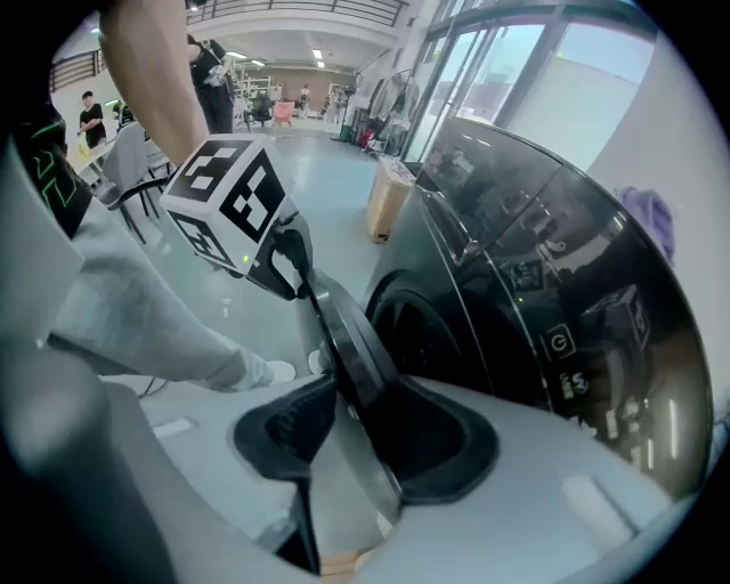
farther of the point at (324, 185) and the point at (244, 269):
the point at (324, 185)
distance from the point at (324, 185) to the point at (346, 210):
1.6 feet
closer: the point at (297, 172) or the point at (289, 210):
the point at (289, 210)
